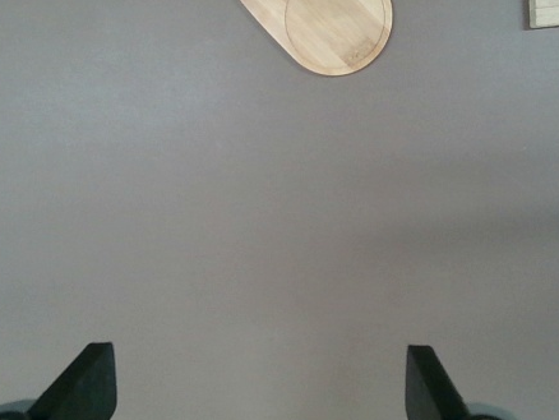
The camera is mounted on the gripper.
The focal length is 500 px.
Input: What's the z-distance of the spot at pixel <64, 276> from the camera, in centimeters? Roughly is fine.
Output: Approximately 67 centimeters
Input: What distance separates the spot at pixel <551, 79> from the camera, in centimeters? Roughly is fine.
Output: Approximately 59 centimeters
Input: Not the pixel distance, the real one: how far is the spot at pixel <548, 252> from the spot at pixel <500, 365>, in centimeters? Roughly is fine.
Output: Approximately 16 centimeters
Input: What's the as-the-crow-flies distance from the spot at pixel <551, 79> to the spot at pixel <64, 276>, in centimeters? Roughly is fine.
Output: Approximately 67 centimeters
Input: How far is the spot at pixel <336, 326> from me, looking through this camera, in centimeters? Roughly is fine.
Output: Approximately 66 centimeters
